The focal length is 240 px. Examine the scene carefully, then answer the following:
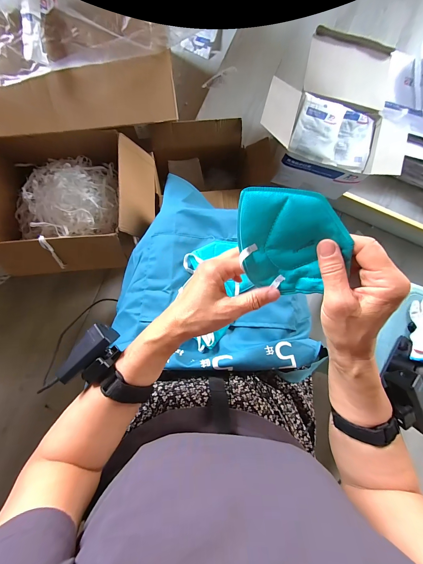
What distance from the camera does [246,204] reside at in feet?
0.78

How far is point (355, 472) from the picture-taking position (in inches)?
12.12

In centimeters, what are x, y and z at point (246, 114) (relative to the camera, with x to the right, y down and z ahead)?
(12.3, -58.8, 85.7)

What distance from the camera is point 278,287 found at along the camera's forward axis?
0.27 metres

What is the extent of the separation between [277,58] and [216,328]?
1073mm

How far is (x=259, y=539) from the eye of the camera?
16.6 centimetres

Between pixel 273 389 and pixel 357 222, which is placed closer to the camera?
pixel 273 389

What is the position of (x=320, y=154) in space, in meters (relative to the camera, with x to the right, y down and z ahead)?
(0.312, -0.364, 0.700)

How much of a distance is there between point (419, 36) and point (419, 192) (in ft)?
1.95

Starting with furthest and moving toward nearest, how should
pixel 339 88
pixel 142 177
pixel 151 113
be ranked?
pixel 339 88, pixel 142 177, pixel 151 113

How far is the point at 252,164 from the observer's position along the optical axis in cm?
81.6

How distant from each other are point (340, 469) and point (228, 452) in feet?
0.65

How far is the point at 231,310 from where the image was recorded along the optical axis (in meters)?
0.26

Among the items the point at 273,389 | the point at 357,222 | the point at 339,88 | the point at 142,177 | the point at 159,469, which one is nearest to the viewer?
the point at 159,469

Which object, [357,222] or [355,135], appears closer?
[355,135]

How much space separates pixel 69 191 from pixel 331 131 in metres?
0.72

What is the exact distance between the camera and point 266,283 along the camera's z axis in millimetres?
278

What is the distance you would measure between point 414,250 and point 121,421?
1.21 m

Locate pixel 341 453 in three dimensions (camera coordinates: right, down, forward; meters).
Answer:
(0.170, 0.225, 0.321)

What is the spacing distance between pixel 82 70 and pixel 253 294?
0.54 m

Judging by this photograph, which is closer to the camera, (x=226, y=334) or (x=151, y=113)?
(x=226, y=334)

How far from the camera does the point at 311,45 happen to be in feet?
2.28

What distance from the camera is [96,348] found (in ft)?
0.88
